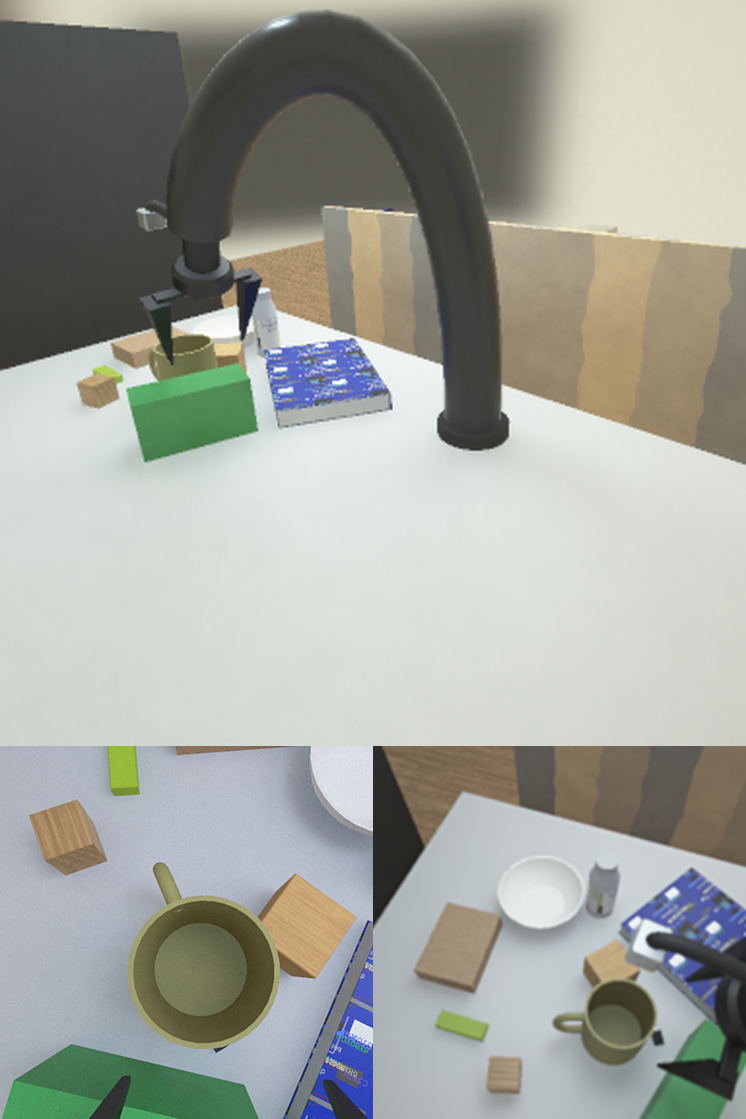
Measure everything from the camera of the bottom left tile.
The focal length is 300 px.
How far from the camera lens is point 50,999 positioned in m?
0.251

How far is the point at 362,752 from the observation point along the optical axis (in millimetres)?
264

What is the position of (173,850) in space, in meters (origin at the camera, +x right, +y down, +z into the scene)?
(-0.011, -0.072, 0.262)

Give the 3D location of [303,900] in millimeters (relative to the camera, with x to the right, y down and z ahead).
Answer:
(81, -22, 201)

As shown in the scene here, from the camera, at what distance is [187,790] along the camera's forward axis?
0.880 ft

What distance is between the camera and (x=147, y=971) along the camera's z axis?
8.22 inches

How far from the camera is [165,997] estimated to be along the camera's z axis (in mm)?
244

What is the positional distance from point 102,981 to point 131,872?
0.095 m

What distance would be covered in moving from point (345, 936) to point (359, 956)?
21 mm

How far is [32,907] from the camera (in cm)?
26.0

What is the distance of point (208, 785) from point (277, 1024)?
218mm

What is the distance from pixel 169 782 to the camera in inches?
10.61

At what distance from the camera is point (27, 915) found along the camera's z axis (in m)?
0.259

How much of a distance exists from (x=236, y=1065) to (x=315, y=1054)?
65 mm

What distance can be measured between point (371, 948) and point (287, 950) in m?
0.081

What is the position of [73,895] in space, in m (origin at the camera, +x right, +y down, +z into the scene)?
(-0.095, -0.032, 0.260)

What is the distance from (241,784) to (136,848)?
0.111 metres

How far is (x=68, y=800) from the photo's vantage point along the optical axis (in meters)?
0.270
